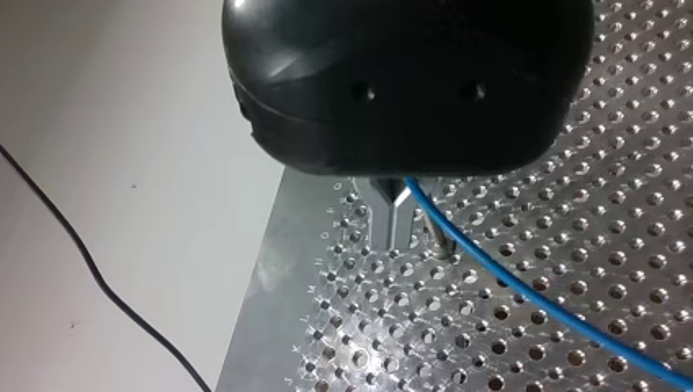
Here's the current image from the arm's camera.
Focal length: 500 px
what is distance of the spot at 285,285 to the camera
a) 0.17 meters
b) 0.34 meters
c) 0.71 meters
b

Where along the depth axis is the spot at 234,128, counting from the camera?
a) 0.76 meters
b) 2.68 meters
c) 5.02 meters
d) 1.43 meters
d

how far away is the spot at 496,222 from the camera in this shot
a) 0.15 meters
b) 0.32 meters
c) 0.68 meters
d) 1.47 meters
b

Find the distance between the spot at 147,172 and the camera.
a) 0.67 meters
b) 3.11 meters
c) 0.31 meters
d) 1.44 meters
d

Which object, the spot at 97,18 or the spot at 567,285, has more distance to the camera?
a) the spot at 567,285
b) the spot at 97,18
b

